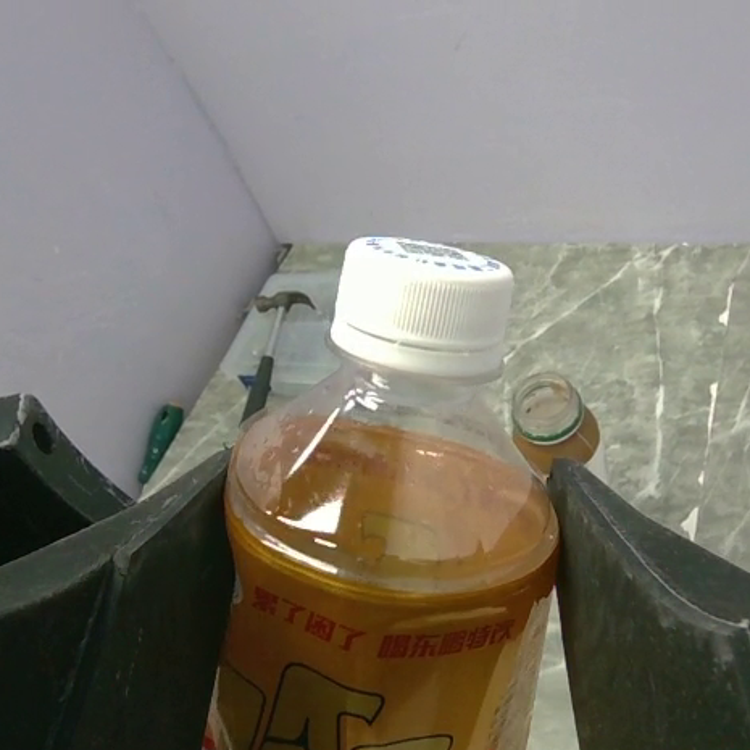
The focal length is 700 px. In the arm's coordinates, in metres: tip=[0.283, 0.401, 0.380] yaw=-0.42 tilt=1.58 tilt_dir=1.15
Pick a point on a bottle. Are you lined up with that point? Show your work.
Bottle: pixel (389, 512)
Going straight down, the gripper lands at: (397, 471)
Offset right in the picture ≈ 0.011 m
Offset up in the picture ≈ -0.026 m
Picture right, in the arm's axes = (cos(yaw), sin(yaw)) = (cos(-0.42), sin(-0.42)) = (0.913, -0.408)
Picture up, in the arm's axes = (-sin(yaw), cos(yaw)) = (0.408, 0.913)
Move = offset right × picture right + offset up × picture up = 0.011 × (0.913, -0.408) + (-0.026) × (0.408, 0.913) = (-0.001, -0.028) m
Target = tip + move = (0.283, 0.401) + (-0.001, -0.028) = (0.282, 0.373) m
Length of the move = √((-0.001)² + (-0.028)²) = 0.028 m
Lined up (within 0.02 m)? 0.028 ≥ 0.02, so no
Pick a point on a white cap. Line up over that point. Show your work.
White cap: pixel (423, 297)
Going straight down, the gripper lands at: (397, 471)
Offset right in the picture ≈ 0.023 m
Offset up in the picture ≈ 0.000 m
Picture right, in the arm's axes = (cos(yaw), sin(yaw)) = (cos(-0.42), sin(-0.42)) = (0.913, -0.408)
Picture up, in the arm's axes = (-sin(yaw), cos(yaw)) = (0.408, 0.913)
Move = offset right × picture right + offset up × picture up = 0.023 × (0.913, -0.408) + 0.000 × (0.408, 0.913) = (0.021, -0.009) m
Target = tip + move = (0.283, 0.401) + (0.021, -0.009) = (0.304, 0.392) m
Length of the move = √(0.021² + (-0.009)²) = 0.023 m
Lined up before moving (within 0.02 m)? 0.023 ≥ 0.02, so no
